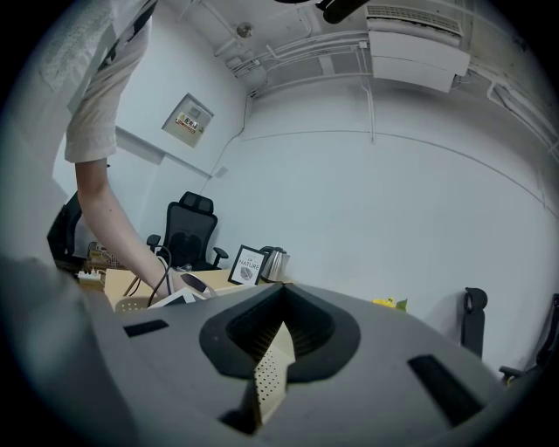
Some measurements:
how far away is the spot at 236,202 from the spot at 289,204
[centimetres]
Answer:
I'd say 65.6 cm.
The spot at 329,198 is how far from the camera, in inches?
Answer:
Roughly 37.4 in.
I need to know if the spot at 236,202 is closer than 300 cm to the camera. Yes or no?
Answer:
yes
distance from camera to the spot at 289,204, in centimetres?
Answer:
I'd say 109.8 cm.
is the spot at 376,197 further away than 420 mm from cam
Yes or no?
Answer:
yes
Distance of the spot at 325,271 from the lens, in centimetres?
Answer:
I'd estimate 86.4 cm.
